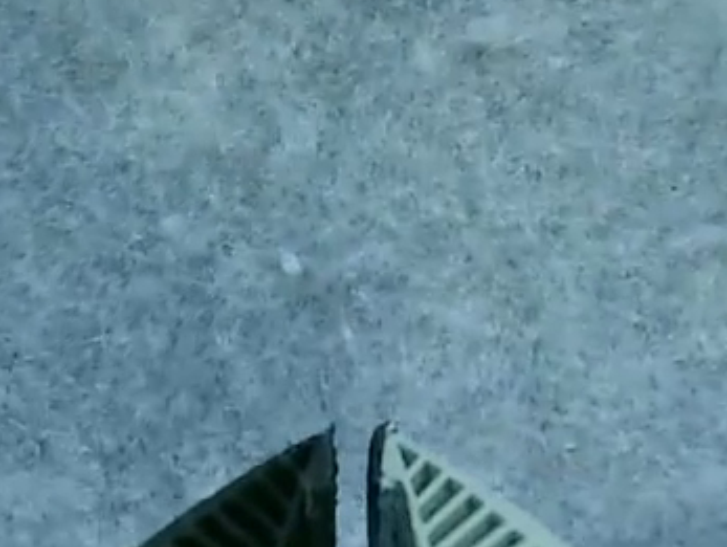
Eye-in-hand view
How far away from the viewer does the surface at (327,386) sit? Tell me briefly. I'd estimate 0.157 metres.
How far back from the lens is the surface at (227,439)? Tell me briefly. Close to 0.159 metres.
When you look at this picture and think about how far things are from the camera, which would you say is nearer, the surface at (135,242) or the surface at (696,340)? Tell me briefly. The surface at (696,340) is in front.
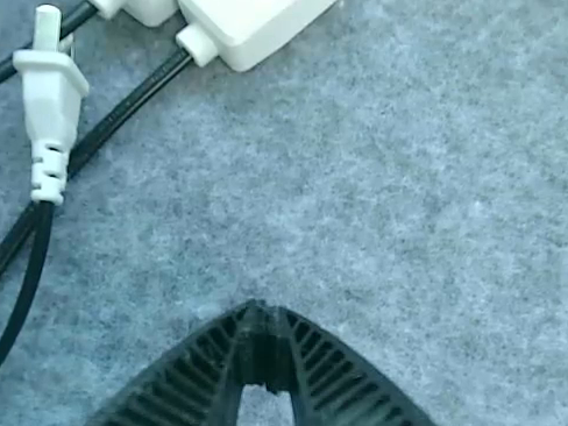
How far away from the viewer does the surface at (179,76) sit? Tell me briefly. I'd estimate 0.160 metres.
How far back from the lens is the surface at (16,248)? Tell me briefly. Close to 0.148 metres.
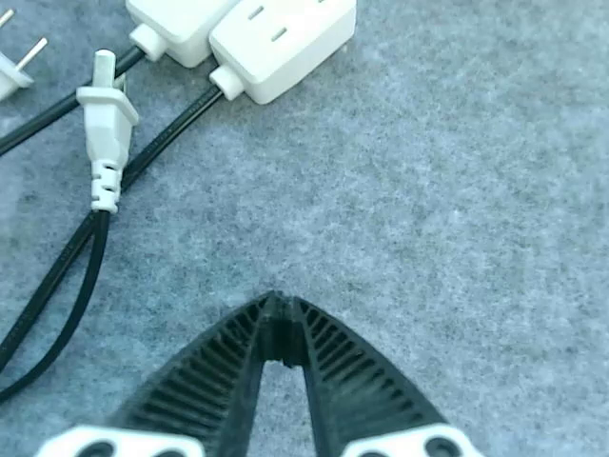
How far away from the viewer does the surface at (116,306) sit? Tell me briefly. I'd estimate 0.143 metres.
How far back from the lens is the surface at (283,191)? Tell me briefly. Close to 0.153 metres.
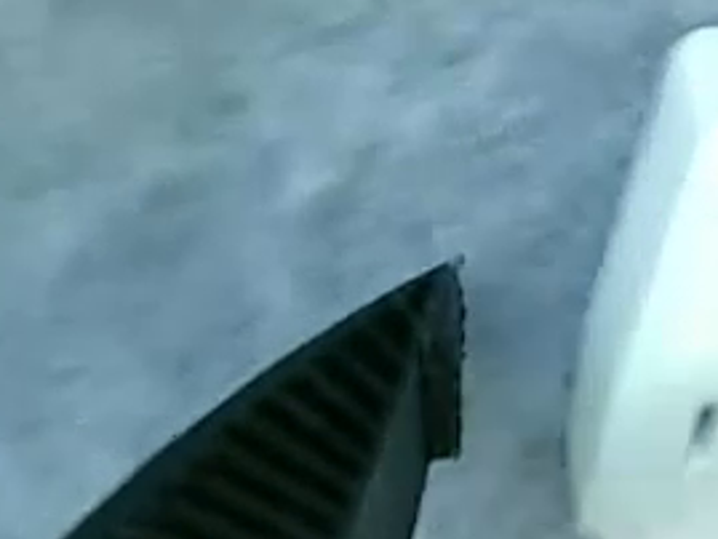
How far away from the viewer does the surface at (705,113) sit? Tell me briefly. I'd estimate 0.096 metres.
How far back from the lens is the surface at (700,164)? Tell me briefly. Close to 0.096 metres.
